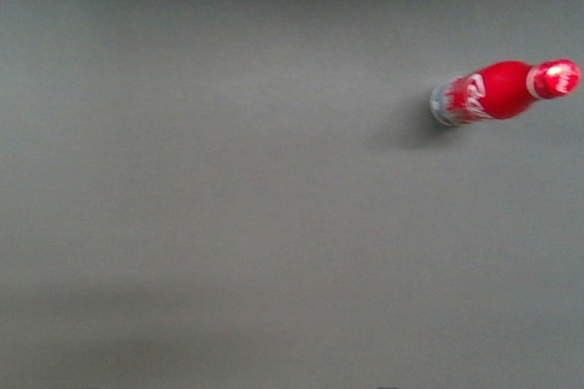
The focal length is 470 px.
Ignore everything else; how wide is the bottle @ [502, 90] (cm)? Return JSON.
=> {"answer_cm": 4.9}
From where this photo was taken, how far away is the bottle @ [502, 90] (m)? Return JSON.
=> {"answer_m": 0.394}
